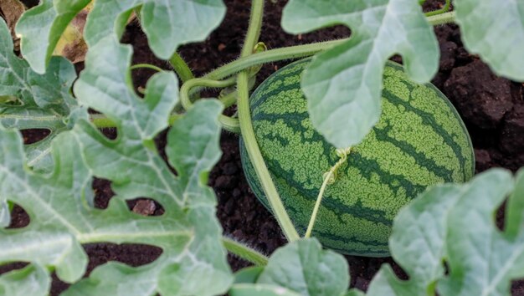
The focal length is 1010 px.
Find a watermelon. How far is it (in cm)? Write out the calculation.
Position in the image: (369, 165)
Opposite edges: (242, 161), (473, 155)
Size in the image = √((473 - 242)² + (161 - 155)²) = 231 px
Physical size ≈ 19.1 cm
Distance = focal length · physical size / size in the image = 1010 · 19.1 / 231 = 83.5 cm
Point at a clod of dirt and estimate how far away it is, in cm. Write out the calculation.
Position in the image: (479, 94)
Opposite edges: (453, 69), (502, 117)
Size in the image = √((502 - 453)² + (117 - 69)²) = 69 px
Physical size ≈ 6.6 cm
Distance = focal length · physical size / size in the image = 1010 · 6.6 / 69 = 96.6 cm
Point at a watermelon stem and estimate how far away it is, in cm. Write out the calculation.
Position in the image: (325, 183)
Opposite edges: (304, 237), (347, 147)
Size in the image = √((347 - 304)² + (237 - 147)²) = 100 px
Physical size ≈ 8.0 cm
Distance = focal length · physical size / size in the image = 1010 · 8.0 / 100 = 80.8 cm
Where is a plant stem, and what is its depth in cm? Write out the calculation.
Position in the image: (260, 160)
Opposite edges: (237, 77), (290, 241)
Size in the image = √((290 - 237)² + (241 - 77)²) = 172 px
Physical size ≈ 14.0 cm
Distance = focal length · physical size / size in the image = 1010 · 14.0 / 172 = 82.2 cm
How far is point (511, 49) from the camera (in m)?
0.652
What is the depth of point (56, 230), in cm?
70.7
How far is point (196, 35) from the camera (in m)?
0.714
